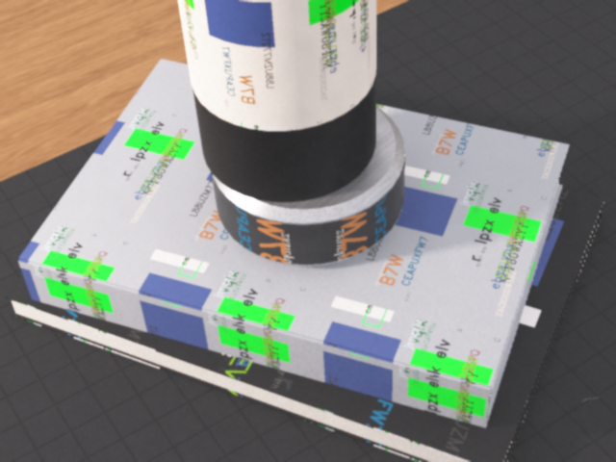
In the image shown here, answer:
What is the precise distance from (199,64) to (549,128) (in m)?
0.240

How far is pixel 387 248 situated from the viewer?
19.70 inches

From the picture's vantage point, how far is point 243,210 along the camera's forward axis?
0.479 m

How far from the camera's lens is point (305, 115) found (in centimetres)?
44.0

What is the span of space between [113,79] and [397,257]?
132.5 centimetres

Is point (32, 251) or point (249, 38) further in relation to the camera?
point (32, 251)

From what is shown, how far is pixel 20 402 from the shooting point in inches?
19.89

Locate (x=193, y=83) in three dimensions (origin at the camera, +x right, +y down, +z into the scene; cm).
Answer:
(-4.5, -5.9, 45.7)

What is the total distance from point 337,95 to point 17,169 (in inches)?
49.67

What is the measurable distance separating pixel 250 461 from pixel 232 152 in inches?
5.10

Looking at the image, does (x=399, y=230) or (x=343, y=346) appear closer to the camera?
(x=343, y=346)

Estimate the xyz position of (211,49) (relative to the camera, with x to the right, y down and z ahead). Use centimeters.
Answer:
(-3.6, -6.7, 42.6)

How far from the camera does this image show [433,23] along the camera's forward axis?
2.215ft

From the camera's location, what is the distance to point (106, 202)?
52.8 centimetres

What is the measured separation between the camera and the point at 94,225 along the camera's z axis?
51.8 centimetres

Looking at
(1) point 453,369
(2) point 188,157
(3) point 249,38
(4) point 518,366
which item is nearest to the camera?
(3) point 249,38

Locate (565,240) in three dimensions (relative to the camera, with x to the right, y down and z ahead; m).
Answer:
(0.121, 0.004, 0.536)

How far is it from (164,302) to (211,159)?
0.212ft

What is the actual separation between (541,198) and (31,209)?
257mm

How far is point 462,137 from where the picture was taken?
1.793 feet

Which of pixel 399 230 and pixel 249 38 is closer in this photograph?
pixel 249 38

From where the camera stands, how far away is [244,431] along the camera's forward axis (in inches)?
19.28

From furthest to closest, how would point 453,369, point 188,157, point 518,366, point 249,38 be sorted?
point 188,157, point 518,366, point 453,369, point 249,38
